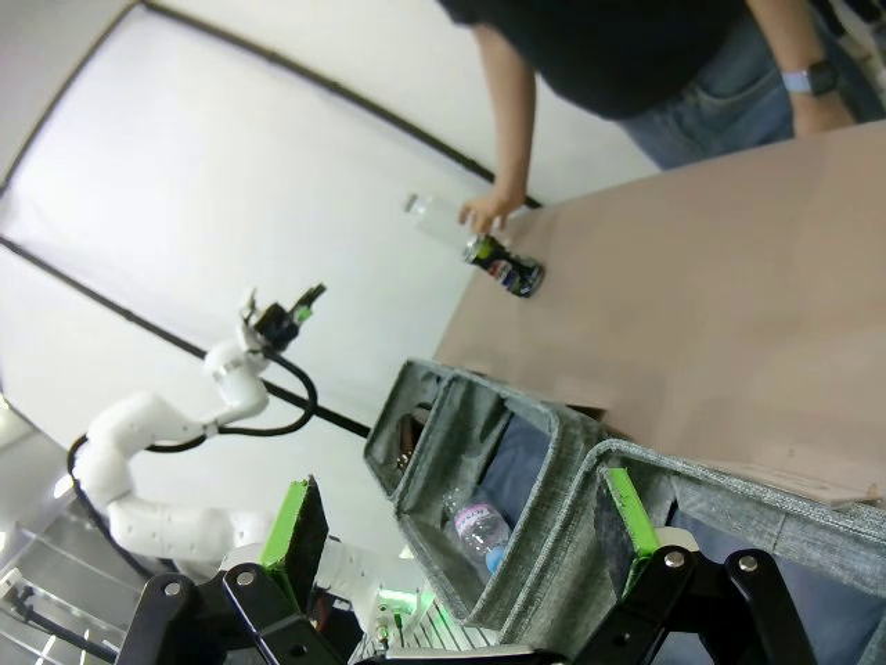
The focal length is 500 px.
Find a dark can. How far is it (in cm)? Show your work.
Position in the image: (518, 273)
Opposite edges: (467, 245), (538, 285)
Span in the image = sqrt((538 - 467)^2 + (285 - 245)^2) = 81 px
Actual span: about 13.4 cm
Depth = focal length * actual span / span in the image = 500 * 13.4 / 81 = 82.7 cm
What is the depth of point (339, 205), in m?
1.667
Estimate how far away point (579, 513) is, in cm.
36.7
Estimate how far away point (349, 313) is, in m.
1.669
